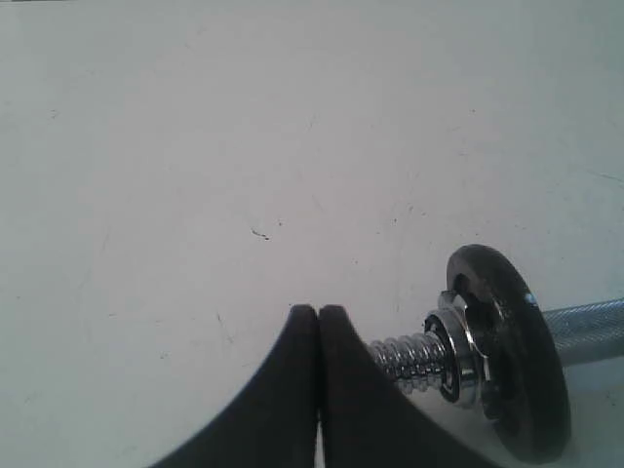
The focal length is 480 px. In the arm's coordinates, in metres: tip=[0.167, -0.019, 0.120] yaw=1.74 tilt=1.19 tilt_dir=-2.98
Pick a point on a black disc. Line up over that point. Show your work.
Black disc: at (512, 356)
Where the gripper would land: below the image
Offset right in the image ~ 0.072 m
Offset up in the image ~ 0.026 m
Image right, in the arm's axes = (cos(yaw), sin(yaw)) = (cos(1.74), sin(1.74)) = (-0.168, 0.986)
Image up, in the arm's axes = (-sin(yaw), cos(yaw)) = (-0.986, -0.168)
Move = offset right * image right + offset up * image up = 0.072 * (-0.168, 0.986) + 0.026 * (-0.986, -0.168) = (-0.038, 0.067) m
Goal = tip + move = (0.167, -0.019) + (-0.038, 0.067) = (0.129, 0.048) m
Length of the move = sqrt((-0.038)**2 + 0.067**2) = 0.077 m
Lined up before the move (within 0.02 m)? 0.077 >= 0.02, so no
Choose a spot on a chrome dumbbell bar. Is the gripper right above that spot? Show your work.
Chrome dumbbell bar: at (410, 356)
Where the gripper would land: below the image
Offset right in the image ~ 0.042 m
Offset up in the image ~ 0.039 m
Image right, in the arm's axes = (cos(yaw), sin(yaw)) = (cos(1.74), sin(1.74)) = (-0.168, 0.986)
Image up, in the arm's axes = (-sin(yaw), cos(yaw)) = (-0.986, -0.168)
Move = offset right * image right + offset up * image up = 0.042 * (-0.168, 0.986) + 0.039 * (-0.986, -0.168) = (-0.046, 0.035) m
Goal = tip + move = (0.167, -0.019) + (-0.046, 0.035) = (0.121, 0.016) m
Length of the move = sqrt((-0.046)**2 + 0.035**2) = 0.058 m
Lined up (within 0.02 m)? 0.058 >= 0.02, so no
